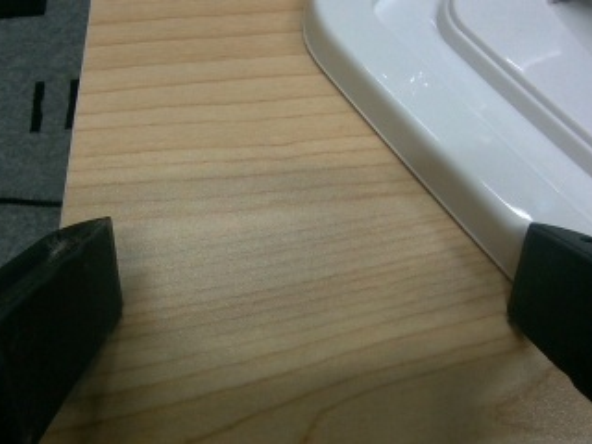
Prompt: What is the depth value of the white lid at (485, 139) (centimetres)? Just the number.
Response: 10.7

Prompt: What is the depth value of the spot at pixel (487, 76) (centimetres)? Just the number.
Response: 12.6

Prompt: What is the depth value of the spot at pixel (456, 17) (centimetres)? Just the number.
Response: 13.0

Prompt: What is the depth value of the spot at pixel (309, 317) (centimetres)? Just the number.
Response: 9.8

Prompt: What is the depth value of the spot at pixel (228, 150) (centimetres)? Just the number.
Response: 11.7

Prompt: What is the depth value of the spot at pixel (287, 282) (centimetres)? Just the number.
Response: 10.2

